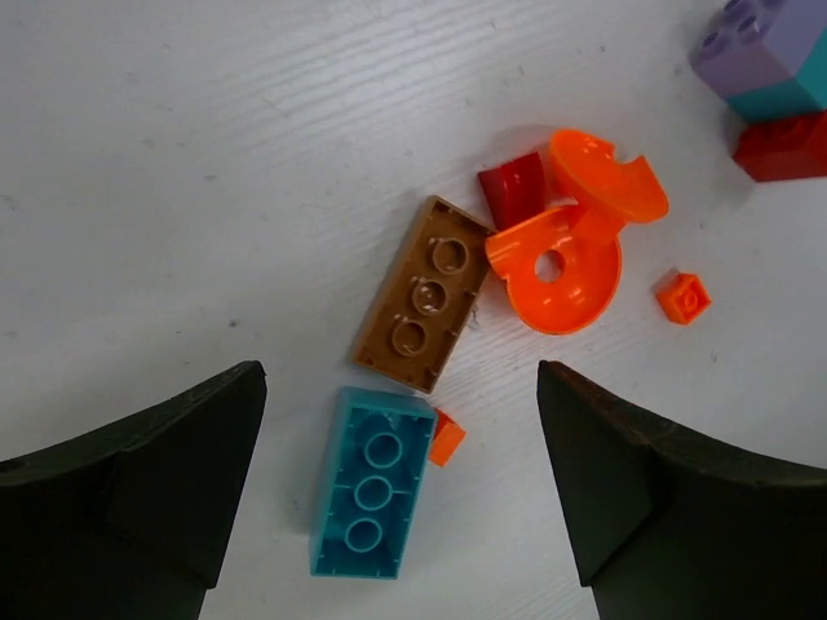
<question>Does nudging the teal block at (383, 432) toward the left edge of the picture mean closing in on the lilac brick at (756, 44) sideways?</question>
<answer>no</answer>
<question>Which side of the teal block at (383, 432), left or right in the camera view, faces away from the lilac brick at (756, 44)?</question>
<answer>left</answer>
